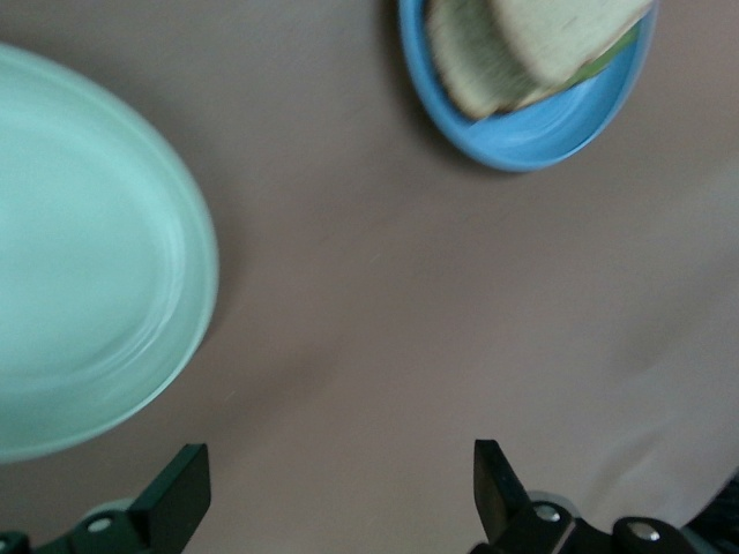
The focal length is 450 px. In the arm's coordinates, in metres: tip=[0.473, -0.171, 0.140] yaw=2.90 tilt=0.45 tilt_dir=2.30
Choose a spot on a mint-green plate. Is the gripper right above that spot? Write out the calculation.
Mint-green plate: at (81, 255)
Where the gripper would land: (273, 309)
Offset right in the image ~ -0.098 m
Offset up in the image ~ 0.052 m
Image right, in the arm's axes = (cos(yaw), sin(yaw)) = (cos(2.90), sin(2.90)) = (-0.971, 0.239)
Image up, in the arm's axes = (-sin(yaw), cos(yaw)) = (-0.239, -0.971)
Move = offset right * image right + offset up * image up = -0.098 * (-0.971, 0.239) + 0.052 * (-0.239, -0.971) = (0.083, -0.074) m
New position = tip + move = (0.473, -0.171) + (0.083, -0.074) = (0.556, -0.245) m
Distance to move = sqrt(0.083**2 + (-0.074)**2) = 0.111 m
Lined up (within 0.02 m)? 0.111 >= 0.02, so no
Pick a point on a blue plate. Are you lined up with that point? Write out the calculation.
Blue plate: at (554, 132)
Where the gripper would land: (273, 309)
Offset right in the image ~ 0.216 m
Offset up in the image ~ 0.107 m
Image right, in the arm's axes = (cos(yaw), sin(yaw)) = (cos(2.90), sin(2.90)) = (-0.971, 0.239)
Image up, in the arm's axes = (-sin(yaw), cos(yaw)) = (-0.239, -0.971)
Move = offset right * image right + offset up * image up = 0.216 * (-0.971, 0.239) + 0.107 * (-0.239, -0.971) = (-0.235, -0.052) m
New position = tip + move = (0.473, -0.171) + (-0.235, -0.052) = (0.238, -0.223) m
Distance to move = sqrt((-0.235)**2 + (-0.052)**2) = 0.241 m
Lined up (within 0.02 m)? 0.241 >= 0.02, so no
